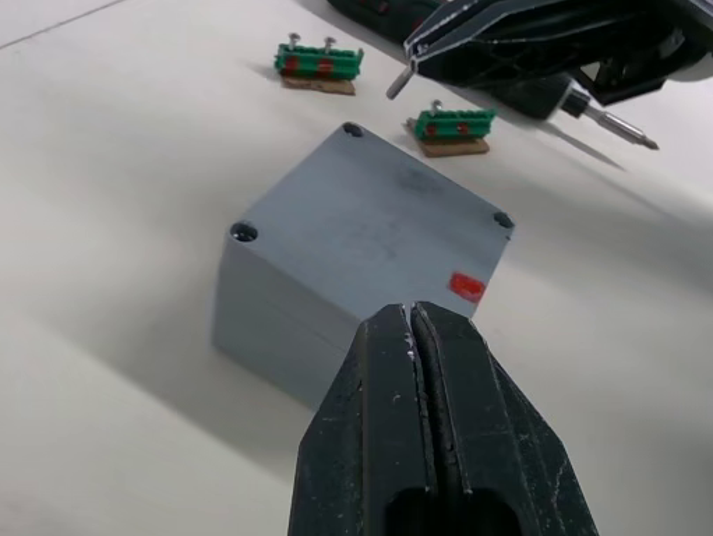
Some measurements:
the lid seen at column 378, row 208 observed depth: 16.9 cm
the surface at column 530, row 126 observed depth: 34.8 cm
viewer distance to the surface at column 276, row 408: 17.6 cm
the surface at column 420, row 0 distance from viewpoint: 34.0 cm
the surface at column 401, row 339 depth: 7.6 cm
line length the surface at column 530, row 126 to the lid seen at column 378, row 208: 21.9 cm
